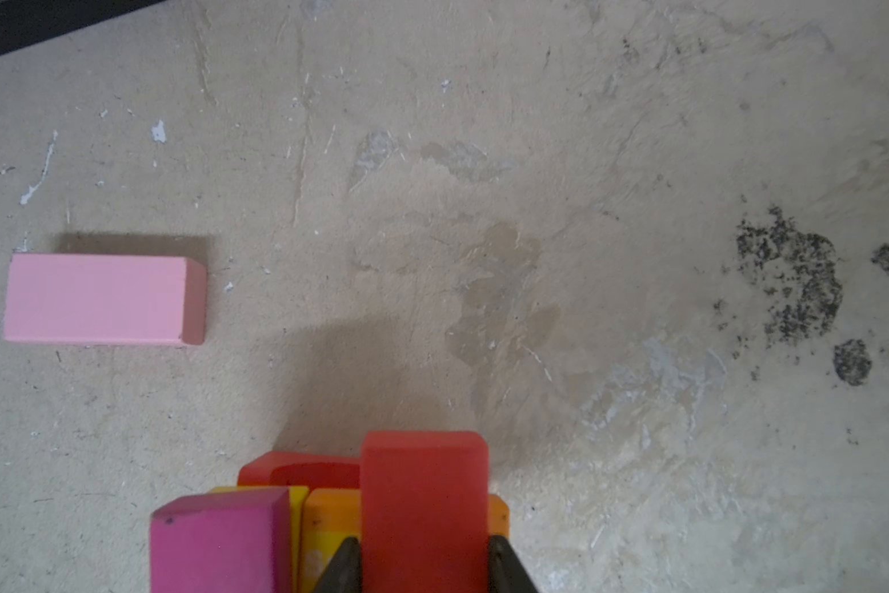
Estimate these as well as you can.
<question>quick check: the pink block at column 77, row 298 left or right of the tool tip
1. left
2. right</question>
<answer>1</answer>
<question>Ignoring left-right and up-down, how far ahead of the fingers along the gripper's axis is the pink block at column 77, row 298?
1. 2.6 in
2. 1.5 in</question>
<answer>1</answer>
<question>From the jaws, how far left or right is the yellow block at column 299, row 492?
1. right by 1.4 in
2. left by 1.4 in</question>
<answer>2</answer>
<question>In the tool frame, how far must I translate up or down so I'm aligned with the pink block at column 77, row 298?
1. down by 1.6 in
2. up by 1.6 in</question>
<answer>2</answer>
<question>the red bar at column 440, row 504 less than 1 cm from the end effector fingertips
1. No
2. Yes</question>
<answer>1</answer>
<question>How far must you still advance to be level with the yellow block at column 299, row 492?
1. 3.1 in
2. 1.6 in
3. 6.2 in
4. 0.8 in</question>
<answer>4</answer>
